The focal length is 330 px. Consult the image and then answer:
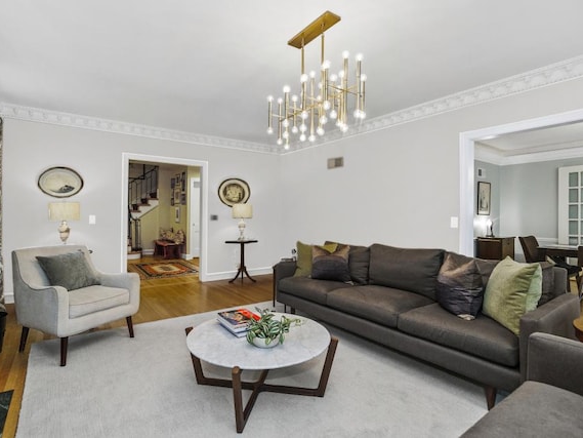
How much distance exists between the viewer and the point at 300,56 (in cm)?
292

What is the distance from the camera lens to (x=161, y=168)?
953cm

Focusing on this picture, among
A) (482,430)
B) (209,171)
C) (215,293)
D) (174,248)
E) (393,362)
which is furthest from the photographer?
(174,248)

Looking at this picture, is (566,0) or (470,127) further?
(470,127)

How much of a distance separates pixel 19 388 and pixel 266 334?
179cm

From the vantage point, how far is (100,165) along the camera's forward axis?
4.87 m

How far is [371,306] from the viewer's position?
9.30 ft

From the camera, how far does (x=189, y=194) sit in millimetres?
8439

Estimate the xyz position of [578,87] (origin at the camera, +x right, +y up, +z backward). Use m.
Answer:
(2.59, 1.19, -3.03)

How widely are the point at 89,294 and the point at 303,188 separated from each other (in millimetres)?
4054

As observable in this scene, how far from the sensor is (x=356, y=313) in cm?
296

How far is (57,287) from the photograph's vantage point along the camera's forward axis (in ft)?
8.55

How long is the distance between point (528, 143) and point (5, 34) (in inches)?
294

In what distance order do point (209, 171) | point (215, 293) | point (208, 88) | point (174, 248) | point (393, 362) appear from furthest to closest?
point (174, 248) > point (209, 171) > point (215, 293) > point (208, 88) > point (393, 362)

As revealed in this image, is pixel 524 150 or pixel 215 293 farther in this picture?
pixel 524 150

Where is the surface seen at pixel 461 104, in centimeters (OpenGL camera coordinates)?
(196, 133, -384)

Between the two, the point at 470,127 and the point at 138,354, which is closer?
the point at 138,354

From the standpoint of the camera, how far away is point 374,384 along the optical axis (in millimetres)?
2347

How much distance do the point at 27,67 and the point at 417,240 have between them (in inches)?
184

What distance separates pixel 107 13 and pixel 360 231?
3990mm

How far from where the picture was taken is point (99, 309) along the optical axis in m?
2.86

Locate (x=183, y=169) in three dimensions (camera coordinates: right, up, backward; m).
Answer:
(-2.93, 1.34, -8.90)

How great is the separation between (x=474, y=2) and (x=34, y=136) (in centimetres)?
520
